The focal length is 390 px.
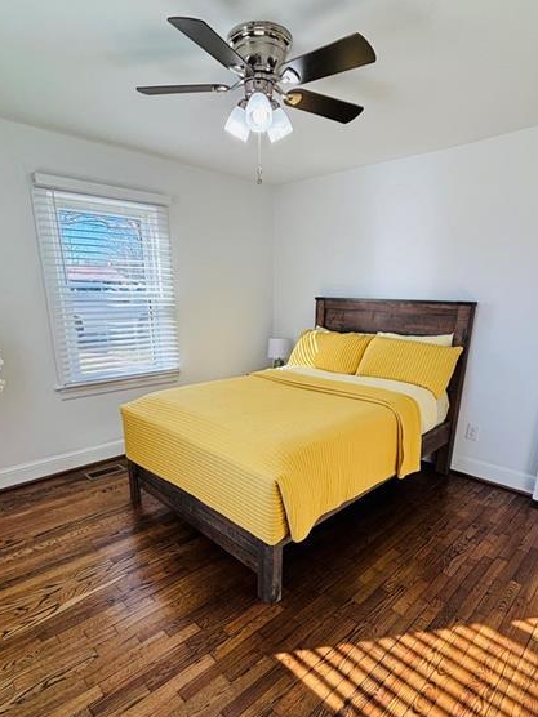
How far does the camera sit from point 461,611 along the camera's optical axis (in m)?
1.68

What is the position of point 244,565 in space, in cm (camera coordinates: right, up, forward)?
(-13, -113, 198)

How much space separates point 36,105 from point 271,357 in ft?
9.03

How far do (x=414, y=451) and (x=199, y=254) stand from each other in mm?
2667

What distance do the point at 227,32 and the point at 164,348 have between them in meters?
2.38

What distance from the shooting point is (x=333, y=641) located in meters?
1.52

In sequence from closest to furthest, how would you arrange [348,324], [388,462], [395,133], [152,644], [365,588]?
1. [152,644]
2. [365,588]
3. [388,462]
4. [395,133]
5. [348,324]

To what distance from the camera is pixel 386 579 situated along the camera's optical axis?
1.89 meters

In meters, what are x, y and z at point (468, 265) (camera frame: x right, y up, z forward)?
(1.53, 0.68, 3.10)

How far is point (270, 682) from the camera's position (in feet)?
4.38

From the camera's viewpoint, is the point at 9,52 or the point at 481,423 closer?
the point at 9,52

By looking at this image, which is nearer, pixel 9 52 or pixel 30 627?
pixel 30 627

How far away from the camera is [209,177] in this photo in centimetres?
392

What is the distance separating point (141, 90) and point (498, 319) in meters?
2.65

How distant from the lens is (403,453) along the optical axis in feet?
7.76

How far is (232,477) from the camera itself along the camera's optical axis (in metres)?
1.76

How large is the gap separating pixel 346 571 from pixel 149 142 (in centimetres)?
326

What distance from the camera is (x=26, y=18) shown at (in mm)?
1796

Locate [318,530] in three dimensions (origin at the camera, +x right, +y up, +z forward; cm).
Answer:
(31, -111, 237)

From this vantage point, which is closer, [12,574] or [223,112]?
[12,574]

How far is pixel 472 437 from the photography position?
3072 mm

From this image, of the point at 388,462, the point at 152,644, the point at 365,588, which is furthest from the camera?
the point at 388,462

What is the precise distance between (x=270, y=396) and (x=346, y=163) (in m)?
2.26
